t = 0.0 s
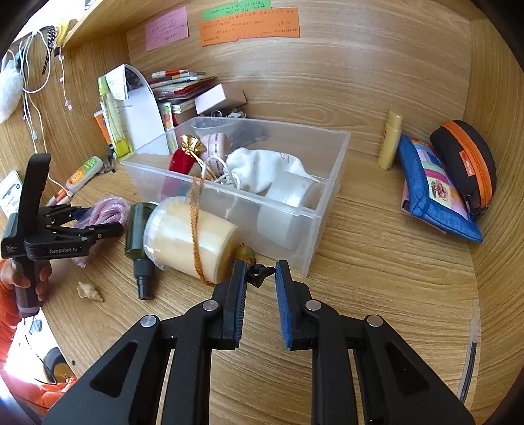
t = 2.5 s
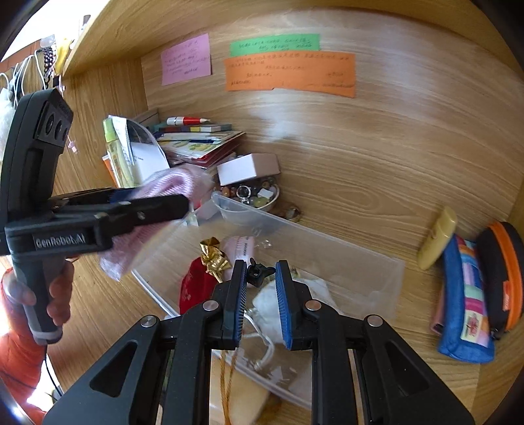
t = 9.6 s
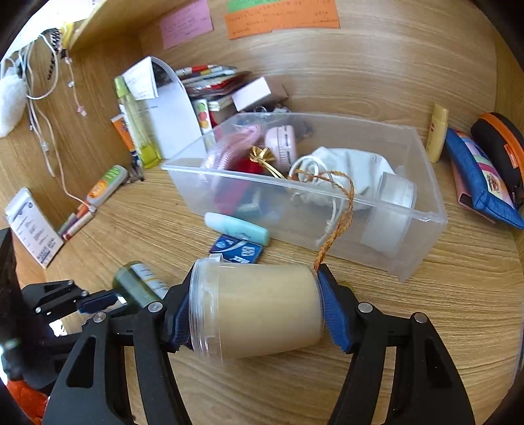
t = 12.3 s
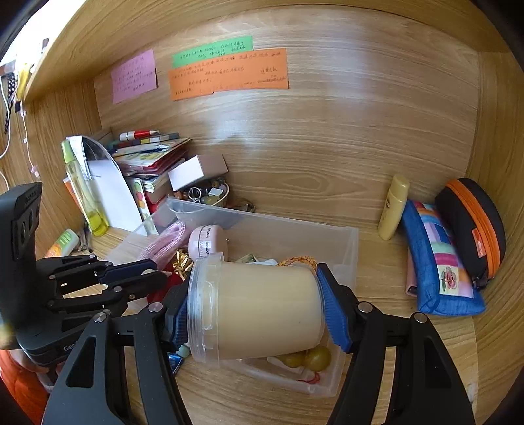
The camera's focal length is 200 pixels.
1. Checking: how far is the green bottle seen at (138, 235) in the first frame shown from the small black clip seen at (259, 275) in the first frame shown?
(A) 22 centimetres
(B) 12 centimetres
(B)
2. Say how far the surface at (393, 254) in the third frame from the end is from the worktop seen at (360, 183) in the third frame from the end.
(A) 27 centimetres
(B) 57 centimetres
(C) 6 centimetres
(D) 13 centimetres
(D)
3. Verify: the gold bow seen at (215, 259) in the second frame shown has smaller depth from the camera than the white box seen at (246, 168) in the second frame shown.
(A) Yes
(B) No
(A)
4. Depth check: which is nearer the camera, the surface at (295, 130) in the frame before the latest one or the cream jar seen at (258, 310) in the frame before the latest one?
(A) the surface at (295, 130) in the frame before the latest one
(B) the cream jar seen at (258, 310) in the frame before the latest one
(B)
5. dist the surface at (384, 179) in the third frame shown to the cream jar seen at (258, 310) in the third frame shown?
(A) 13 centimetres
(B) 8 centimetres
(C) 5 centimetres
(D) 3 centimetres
(A)
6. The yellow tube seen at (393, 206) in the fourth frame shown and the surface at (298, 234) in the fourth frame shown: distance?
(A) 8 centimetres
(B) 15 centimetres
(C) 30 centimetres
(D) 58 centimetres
(B)
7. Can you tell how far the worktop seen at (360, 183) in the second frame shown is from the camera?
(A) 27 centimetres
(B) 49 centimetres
(A)
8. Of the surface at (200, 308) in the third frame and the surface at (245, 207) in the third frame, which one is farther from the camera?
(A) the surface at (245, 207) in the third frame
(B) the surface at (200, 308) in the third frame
(A)
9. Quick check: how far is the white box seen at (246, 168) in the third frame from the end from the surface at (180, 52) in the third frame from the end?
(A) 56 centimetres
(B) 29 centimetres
(B)
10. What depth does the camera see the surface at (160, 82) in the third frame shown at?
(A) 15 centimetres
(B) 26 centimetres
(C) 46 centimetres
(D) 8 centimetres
(B)
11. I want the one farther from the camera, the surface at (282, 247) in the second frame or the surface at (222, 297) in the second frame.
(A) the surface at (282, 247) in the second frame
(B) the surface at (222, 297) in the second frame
(A)
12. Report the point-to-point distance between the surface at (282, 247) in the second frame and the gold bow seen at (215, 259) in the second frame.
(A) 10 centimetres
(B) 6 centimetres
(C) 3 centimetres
(A)
